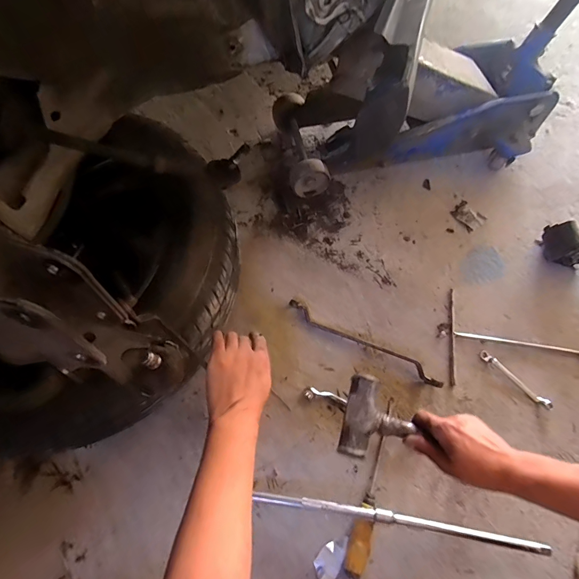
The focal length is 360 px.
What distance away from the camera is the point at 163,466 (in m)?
0.566

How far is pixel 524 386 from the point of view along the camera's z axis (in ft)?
2.086

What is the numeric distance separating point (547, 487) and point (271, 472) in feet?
1.202

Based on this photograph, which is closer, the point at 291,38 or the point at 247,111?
the point at 291,38

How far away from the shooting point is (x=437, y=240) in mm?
765

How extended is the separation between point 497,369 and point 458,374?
0.073 metres

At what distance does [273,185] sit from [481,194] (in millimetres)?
464

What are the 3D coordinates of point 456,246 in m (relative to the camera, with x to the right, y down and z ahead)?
(0.355, -0.091, 0.760)

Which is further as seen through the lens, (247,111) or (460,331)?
(247,111)

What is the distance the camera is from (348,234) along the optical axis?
2.522ft

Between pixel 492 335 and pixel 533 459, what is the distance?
304mm

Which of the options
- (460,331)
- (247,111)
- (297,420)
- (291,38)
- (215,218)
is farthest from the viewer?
(247,111)

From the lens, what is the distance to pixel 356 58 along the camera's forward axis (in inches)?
24.02

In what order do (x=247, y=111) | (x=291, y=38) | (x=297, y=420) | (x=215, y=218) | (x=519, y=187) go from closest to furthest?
(x=291, y=38) → (x=215, y=218) → (x=297, y=420) → (x=519, y=187) → (x=247, y=111)

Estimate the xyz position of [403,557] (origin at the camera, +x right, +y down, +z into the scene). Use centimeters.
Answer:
(17.1, 40.0, 53.3)

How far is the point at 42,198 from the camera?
0.437 m

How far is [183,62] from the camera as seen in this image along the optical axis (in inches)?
18.30

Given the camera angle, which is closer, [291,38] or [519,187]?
[291,38]

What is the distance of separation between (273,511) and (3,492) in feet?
1.374

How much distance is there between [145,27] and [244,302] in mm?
430

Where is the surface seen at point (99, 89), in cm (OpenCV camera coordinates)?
(-23.9, -25.2, 45.1)

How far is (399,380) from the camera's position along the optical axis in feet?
2.098

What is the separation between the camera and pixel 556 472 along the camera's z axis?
0.385 m
